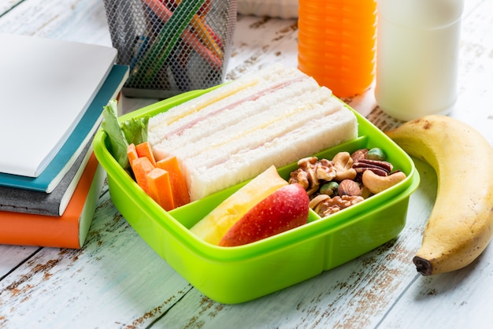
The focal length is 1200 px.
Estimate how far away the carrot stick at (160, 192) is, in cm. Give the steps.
Endpoints: (158, 168), (166, 210)
Physical size ~ 2.8 cm
Size in pixels = sqrt((166 - 158)**2 + (210 - 168)**2) = 43 px
Depth = focal length * physical size / size in pixels = 1200 * 2.8 / 43 = 78.1 cm
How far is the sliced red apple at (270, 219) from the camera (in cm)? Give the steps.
Endpoints: (219, 243), (309, 209)
Physical size ~ 5.9 cm
Size in pixels = sqrt((309 - 219)**2 + (243 - 209)**2) = 96 px
Depth = focal length * physical size / size in pixels = 1200 * 5.9 / 96 = 73.8 cm
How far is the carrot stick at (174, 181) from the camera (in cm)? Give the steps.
Endpoints: (165, 158), (184, 204)
Physical size ~ 3.3 cm
Size in pixels = sqrt((184 - 165)**2 + (204 - 158)**2) = 50 px
Depth = focal length * physical size / size in pixels = 1200 * 3.3 / 50 = 79.2 cm
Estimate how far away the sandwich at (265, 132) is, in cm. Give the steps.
Endpoints: (156, 158), (331, 90)
Physical size ~ 12.9 cm
Size in pixels = sqrt((331 - 156)**2 + (158 - 90)**2) = 188 px
Depth = focal length * physical size / size in pixels = 1200 * 12.9 / 188 = 82.3 cm
